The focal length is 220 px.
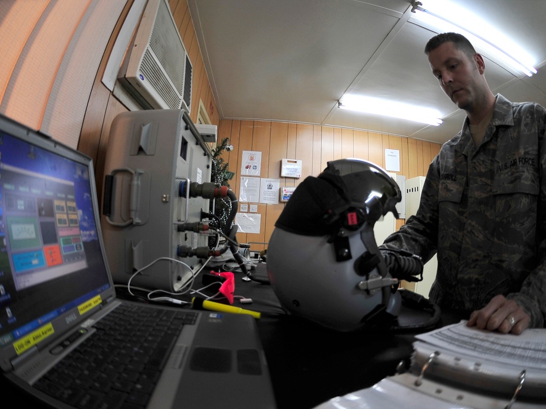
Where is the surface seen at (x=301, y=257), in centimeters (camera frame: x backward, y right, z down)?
(-40, 5, 9)

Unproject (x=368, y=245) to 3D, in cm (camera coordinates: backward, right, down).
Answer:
(-41, 17, 7)

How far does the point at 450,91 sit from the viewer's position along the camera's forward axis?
0.87 metres

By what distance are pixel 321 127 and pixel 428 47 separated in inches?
89.2

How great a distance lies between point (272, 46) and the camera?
178 cm

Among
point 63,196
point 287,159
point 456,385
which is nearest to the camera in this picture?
point 456,385

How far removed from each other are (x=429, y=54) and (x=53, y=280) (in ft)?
4.27

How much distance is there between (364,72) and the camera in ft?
6.63

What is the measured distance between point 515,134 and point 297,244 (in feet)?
2.86

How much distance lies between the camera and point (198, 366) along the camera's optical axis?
25 cm

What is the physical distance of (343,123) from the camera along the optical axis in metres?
3.03

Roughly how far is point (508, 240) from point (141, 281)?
1072mm

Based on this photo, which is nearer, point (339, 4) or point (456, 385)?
point (456, 385)

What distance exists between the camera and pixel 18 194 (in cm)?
28

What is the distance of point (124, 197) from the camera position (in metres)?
0.61

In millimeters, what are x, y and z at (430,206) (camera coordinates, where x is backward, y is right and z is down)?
(-890, 620, 8)

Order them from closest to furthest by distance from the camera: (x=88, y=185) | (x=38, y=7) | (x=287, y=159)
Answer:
(x=88, y=185), (x=38, y=7), (x=287, y=159)

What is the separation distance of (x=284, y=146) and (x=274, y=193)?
65 cm

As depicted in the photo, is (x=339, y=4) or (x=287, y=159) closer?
(x=339, y=4)

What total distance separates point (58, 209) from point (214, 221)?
65 centimetres

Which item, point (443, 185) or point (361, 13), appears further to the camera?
point (361, 13)

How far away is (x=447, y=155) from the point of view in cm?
89

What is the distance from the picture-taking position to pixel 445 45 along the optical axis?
32.7 inches
